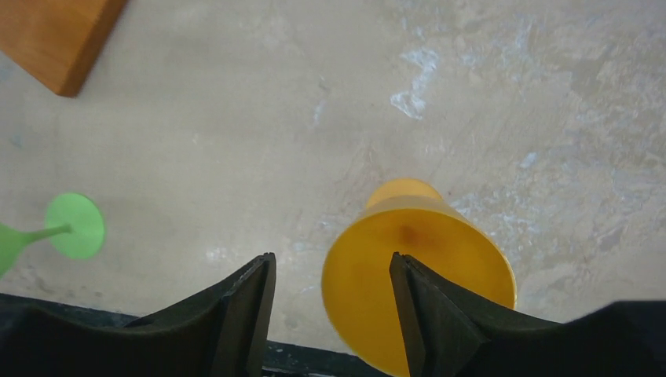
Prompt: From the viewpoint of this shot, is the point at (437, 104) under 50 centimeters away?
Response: yes

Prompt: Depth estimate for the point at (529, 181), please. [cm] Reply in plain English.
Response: Approximately 29.2 centimeters.

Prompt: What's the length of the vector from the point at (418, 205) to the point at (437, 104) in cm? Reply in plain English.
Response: It's about 17.3 centimeters.

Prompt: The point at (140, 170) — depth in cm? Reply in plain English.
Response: I'd estimate 34.7 centimeters.

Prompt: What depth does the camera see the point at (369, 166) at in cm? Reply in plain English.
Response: Roughly 31.1 centimeters.

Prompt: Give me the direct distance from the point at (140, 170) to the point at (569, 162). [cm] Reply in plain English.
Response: About 40.3 centimeters apart.

